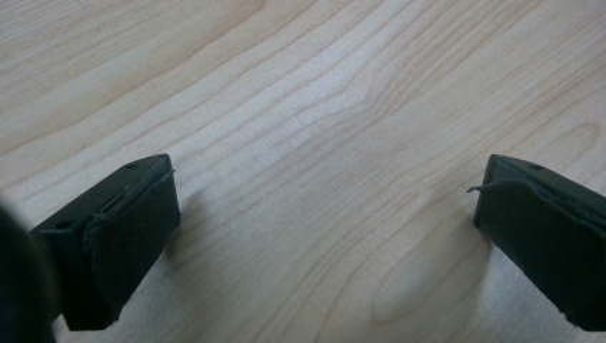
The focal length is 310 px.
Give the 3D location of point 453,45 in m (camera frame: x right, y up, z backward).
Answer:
(0.062, 0.051, -0.125)

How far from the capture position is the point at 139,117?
110mm

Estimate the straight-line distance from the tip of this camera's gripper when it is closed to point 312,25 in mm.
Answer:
70

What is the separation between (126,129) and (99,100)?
18 mm

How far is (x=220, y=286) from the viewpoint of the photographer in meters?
0.088

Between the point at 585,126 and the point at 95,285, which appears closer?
the point at 95,285

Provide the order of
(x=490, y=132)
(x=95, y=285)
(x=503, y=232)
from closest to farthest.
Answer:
(x=95, y=285) < (x=503, y=232) < (x=490, y=132)

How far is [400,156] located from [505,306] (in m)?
0.052

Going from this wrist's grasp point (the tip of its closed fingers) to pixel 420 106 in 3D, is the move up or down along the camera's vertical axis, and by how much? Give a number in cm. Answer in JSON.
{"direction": "up", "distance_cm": 3.0}

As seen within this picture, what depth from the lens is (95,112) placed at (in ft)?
0.364

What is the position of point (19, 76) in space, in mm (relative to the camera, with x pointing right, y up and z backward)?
(-107, 36, -117)

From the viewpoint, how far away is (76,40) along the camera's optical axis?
0.124 meters

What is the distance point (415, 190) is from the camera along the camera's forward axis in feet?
0.327

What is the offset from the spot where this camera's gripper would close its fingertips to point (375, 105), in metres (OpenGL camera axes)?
(0.016, 0.031, -0.001)

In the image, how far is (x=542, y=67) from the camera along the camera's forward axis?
4.75 inches

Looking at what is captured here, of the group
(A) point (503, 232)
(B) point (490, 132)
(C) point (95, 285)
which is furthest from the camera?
(B) point (490, 132)

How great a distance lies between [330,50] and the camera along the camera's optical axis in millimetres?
123

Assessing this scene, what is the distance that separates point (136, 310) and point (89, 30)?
113 mm

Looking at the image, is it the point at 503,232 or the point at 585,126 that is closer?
the point at 503,232

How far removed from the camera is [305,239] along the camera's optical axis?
0.093 m

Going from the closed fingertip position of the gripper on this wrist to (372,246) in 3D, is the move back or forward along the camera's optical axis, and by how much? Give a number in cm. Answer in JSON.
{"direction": "back", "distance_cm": 2.0}

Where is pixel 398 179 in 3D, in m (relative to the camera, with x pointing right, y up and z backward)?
(0.032, -0.003, -0.101)

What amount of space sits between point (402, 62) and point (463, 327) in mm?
94

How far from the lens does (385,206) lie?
0.098 meters

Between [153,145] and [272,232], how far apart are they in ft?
0.169

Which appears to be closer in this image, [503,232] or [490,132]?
[503,232]

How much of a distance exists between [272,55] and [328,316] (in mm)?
96
